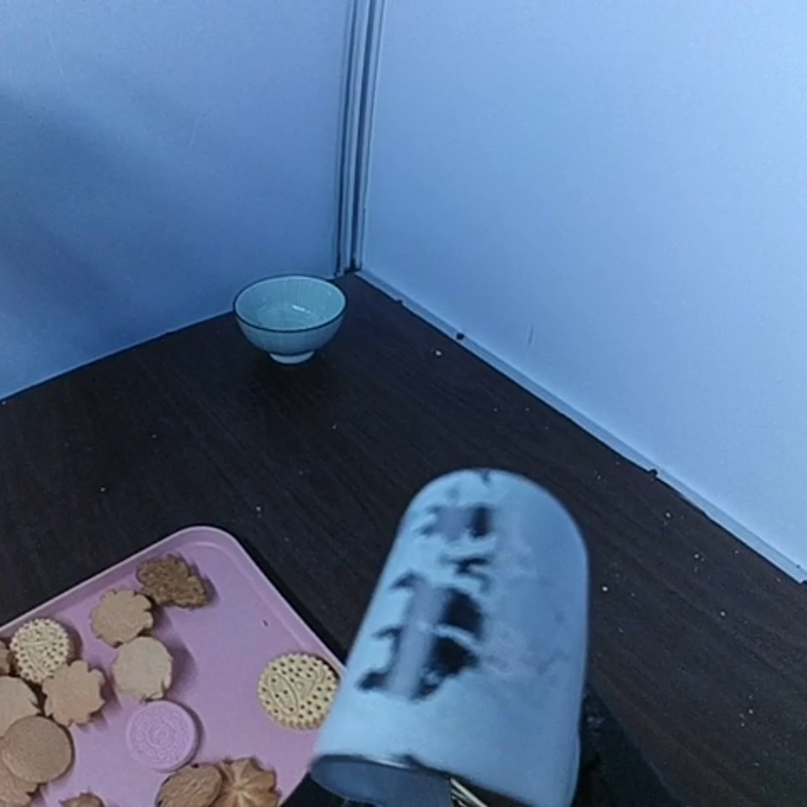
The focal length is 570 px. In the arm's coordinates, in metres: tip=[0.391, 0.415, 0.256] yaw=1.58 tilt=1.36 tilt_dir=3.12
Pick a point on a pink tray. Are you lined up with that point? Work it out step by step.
Pink tray: pixel (222, 643)
Spot straight below the gripper: below the image
Gap right in the image ≈ -0.128 m
Gap up in the image ≈ 0.122 m
Image right, in the arm's axes = (cos(yaw), sin(yaw)) = (cos(1.58), sin(1.58)) = (-0.009, 1.000)
Image up, in the arm's axes = (-sin(yaw), cos(yaw)) = (-1.000, -0.009)
Move = gap right × image right + gap up × image up = -0.128 × (-0.009, 1.000) + 0.122 × (-1.000, -0.009) = (-0.121, -0.129) m
Target = tip + move = (0.391, 0.415) + (-0.121, -0.129) = (0.270, 0.286) m
Distance to move = √((-0.121)² + (-0.129)²) = 0.177 m
Lined up (within 0.02 m)? 0.177 ≥ 0.02, so no
